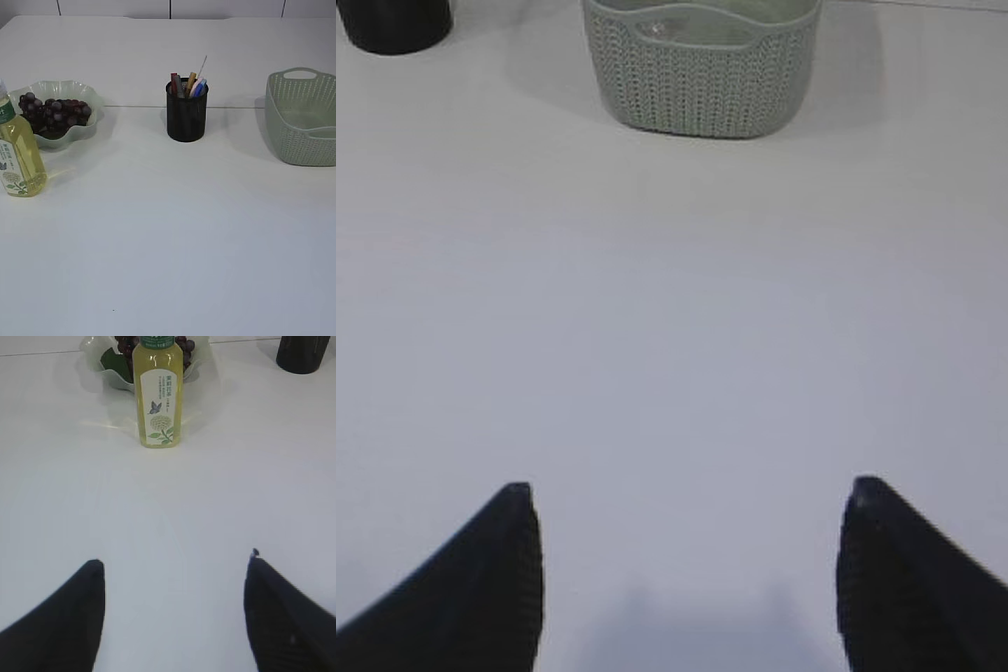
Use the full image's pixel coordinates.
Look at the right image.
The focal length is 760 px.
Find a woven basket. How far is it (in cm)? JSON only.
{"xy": [700, 22], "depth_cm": 44.8}
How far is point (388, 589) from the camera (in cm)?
33.2
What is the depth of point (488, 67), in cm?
56.7
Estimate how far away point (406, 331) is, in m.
0.416
